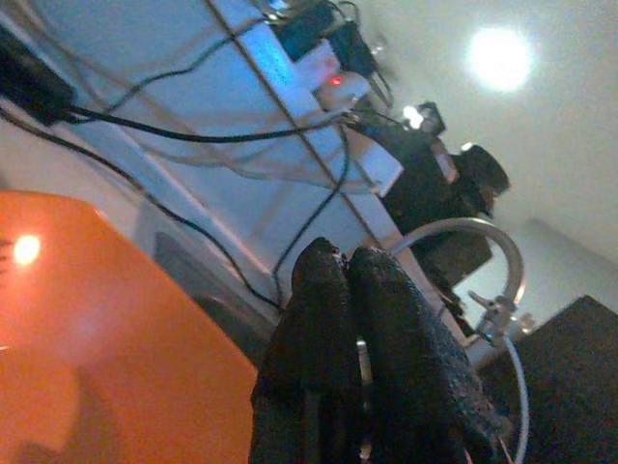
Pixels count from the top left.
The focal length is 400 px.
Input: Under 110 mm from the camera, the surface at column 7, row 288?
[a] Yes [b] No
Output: b
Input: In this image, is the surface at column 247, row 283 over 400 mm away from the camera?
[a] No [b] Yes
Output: b
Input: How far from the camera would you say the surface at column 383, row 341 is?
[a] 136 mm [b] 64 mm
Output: b
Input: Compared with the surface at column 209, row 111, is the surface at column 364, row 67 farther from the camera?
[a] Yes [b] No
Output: a
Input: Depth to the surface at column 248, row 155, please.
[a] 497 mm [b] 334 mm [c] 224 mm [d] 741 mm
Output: a
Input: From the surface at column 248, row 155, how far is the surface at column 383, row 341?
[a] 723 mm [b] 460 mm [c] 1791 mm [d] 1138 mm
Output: b
